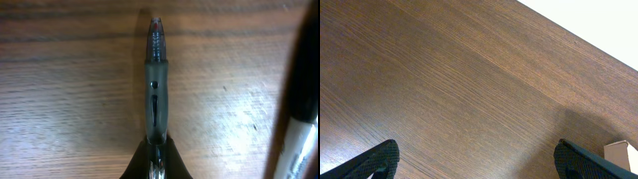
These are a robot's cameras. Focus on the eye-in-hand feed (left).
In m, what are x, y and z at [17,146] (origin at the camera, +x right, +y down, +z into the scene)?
(-0.086, 0.035, 0.098)

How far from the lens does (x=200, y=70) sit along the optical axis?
81 mm

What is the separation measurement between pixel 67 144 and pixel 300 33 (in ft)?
0.454

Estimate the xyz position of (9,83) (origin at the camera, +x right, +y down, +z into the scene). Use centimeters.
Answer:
(-7.8, -0.3, 8.4)

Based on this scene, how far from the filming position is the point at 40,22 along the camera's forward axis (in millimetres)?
73

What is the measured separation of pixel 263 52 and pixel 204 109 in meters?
0.041

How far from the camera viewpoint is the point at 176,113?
0.295 ft

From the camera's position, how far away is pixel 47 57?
79mm

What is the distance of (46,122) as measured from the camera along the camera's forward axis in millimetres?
92

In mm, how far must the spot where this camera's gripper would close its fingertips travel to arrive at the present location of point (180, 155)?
17

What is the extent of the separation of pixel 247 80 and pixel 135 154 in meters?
0.067

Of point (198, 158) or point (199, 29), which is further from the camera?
point (198, 158)

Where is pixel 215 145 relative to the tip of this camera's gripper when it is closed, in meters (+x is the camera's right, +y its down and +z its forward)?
(0.035, -0.001, 0.003)

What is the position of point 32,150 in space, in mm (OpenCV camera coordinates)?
(-78, 39, 99)

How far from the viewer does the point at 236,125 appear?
9.3cm

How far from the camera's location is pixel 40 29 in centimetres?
7.4

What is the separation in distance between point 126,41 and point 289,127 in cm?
10.2

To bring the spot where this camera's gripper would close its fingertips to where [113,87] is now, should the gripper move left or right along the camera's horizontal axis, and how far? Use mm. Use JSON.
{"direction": "left", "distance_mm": 23}

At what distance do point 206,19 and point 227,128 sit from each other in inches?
2.42

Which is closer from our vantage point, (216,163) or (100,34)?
(100,34)

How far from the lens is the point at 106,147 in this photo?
98 millimetres

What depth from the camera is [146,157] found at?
0.239 feet

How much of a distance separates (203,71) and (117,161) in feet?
0.252

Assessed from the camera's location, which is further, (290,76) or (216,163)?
(216,163)
